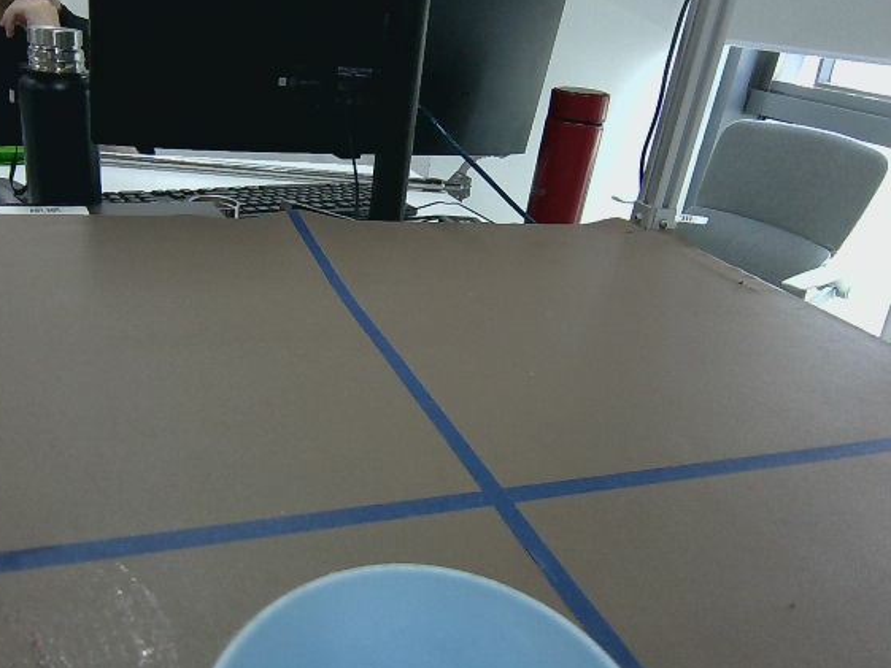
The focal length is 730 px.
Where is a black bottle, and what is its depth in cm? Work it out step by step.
Location: (62, 159)
Endpoints: (21, 119), (89, 113)
Size in the image = √((89 - 21)² + (119 - 113)²) = 68 px
True size ≈ 6.1 cm
Depth = focal length · true size / size in the image = 730 · 6.1 / 68 = 65.5 cm
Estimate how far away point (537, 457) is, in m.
0.352
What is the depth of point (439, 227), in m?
0.691
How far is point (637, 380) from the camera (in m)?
0.446
